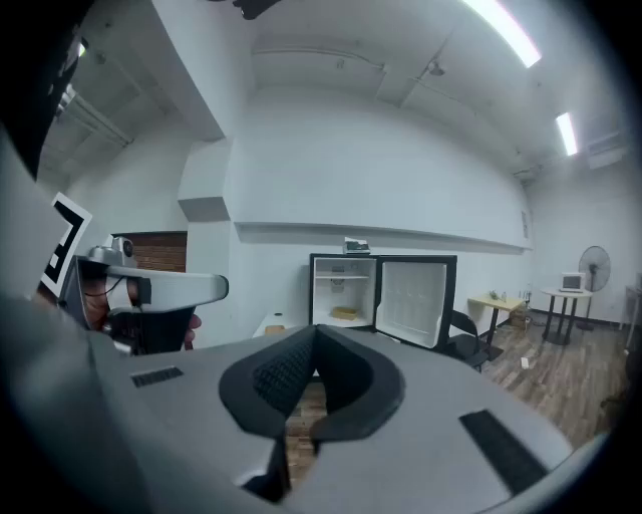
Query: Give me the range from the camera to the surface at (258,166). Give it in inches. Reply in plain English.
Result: 42.4 in from the camera.
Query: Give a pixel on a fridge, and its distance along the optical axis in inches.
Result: (347,292), 42.7 in
